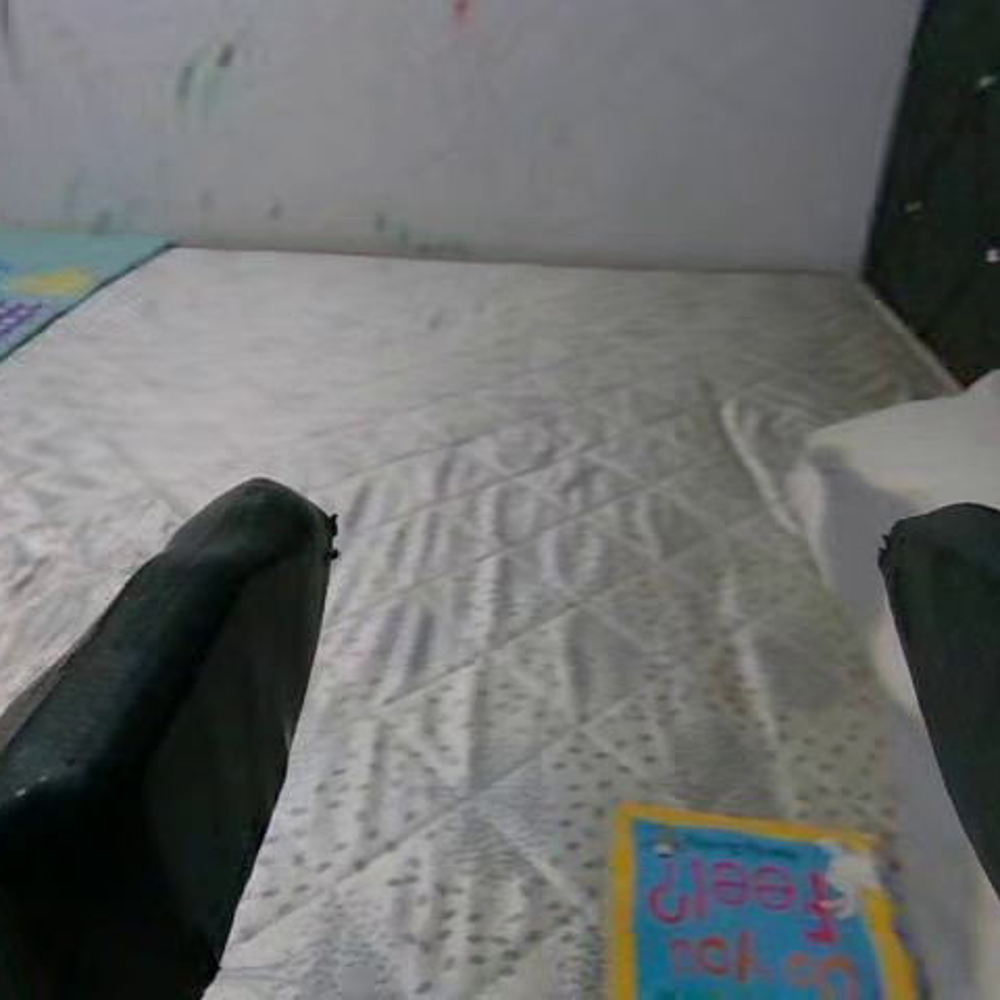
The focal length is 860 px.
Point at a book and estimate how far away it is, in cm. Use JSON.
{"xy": [751, 909], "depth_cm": 49.1}
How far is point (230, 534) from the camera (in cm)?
8.1
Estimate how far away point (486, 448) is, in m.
0.938
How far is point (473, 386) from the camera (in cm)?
106.9
